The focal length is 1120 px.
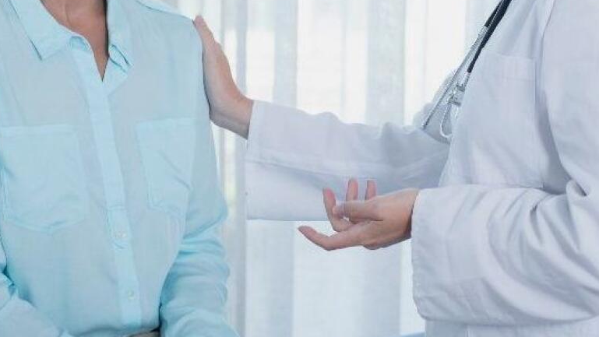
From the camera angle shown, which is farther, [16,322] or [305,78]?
[305,78]

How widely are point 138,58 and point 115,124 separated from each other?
0.11 meters

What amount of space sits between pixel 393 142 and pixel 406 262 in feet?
5.01

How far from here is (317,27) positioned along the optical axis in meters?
2.88

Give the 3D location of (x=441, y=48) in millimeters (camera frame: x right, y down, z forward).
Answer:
(384, -325, 3035)

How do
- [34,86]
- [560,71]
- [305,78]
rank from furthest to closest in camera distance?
1. [305,78]
2. [34,86]
3. [560,71]

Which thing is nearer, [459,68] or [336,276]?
[459,68]

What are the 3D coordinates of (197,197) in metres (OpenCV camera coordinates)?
(-0.15, 0.04, 1.61)

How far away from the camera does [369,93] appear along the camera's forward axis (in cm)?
294

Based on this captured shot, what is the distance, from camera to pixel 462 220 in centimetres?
124

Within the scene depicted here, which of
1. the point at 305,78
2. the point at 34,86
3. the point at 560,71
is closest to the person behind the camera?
the point at 560,71

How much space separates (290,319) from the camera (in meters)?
2.93

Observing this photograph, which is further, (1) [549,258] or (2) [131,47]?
(2) [131,47]

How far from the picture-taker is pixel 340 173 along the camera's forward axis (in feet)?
5.33

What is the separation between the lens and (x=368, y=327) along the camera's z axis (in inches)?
120

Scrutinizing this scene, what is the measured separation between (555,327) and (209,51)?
2.26 ft

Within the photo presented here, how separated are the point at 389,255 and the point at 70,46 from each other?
1672mm

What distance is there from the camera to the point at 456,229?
124cm

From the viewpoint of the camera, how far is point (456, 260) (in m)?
1.25

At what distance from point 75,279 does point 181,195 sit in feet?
0.65

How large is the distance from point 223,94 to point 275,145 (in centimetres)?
11

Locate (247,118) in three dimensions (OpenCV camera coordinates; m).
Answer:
(-0.08, -0.07, 1.65)

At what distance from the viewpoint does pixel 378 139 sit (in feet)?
5.36
